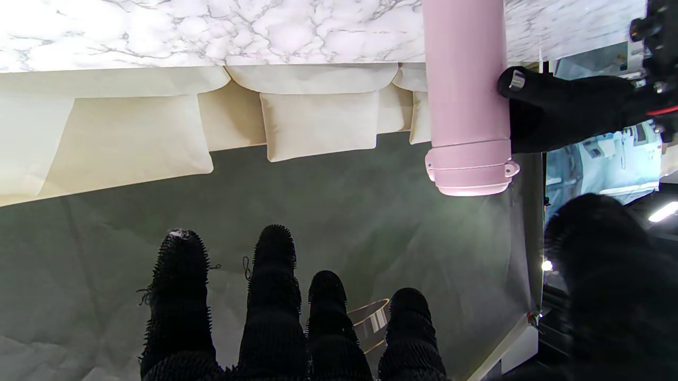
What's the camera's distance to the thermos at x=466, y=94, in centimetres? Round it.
Somewhere near 24 centimetres.
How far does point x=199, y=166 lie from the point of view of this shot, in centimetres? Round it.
It's 56 centimetres away.
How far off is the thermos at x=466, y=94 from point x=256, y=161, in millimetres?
Looks like 478 millimetres.
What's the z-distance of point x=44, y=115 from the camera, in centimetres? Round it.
Depth: 42 centimetres.
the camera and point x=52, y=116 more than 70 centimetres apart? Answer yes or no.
No
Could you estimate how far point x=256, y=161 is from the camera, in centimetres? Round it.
About 63 centimetres from the camera.
